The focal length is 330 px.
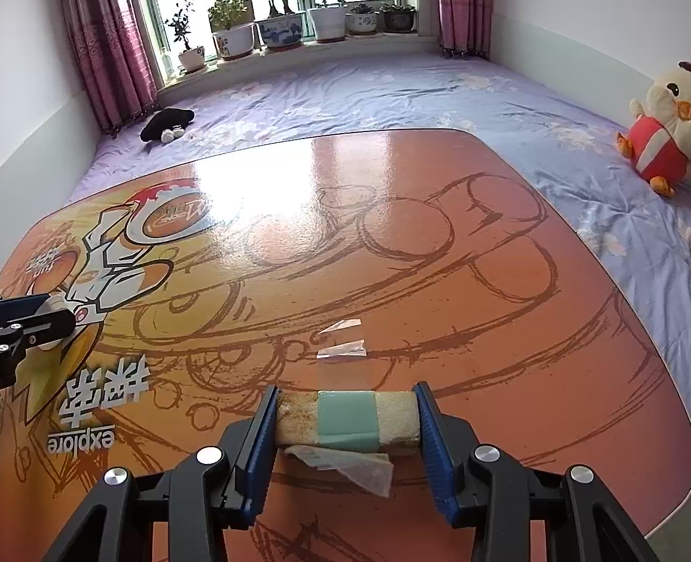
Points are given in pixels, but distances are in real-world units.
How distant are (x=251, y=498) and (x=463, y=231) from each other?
183 mm

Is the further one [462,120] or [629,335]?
[462,120]

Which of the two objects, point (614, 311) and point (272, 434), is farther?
point (614, 311)

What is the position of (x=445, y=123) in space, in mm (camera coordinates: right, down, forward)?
(307, -498, 925)

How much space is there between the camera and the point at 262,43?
136.0 centimetres

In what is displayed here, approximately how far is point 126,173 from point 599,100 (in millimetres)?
1888

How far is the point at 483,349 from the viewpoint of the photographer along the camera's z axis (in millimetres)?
138

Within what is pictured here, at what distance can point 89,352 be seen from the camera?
14.8cm

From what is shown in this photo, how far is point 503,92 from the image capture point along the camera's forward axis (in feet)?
3.80

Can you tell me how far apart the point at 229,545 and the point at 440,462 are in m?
0.08

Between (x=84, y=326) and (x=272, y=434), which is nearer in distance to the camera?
(x=272, y=434)

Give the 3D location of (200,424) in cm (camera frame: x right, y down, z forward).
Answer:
(-6.1, 5.9, 12.0)

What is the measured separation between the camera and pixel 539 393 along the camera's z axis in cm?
11.9

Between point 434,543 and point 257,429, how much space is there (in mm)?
73

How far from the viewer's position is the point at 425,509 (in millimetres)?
93

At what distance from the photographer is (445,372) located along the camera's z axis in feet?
0.43

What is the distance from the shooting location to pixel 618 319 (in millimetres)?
141
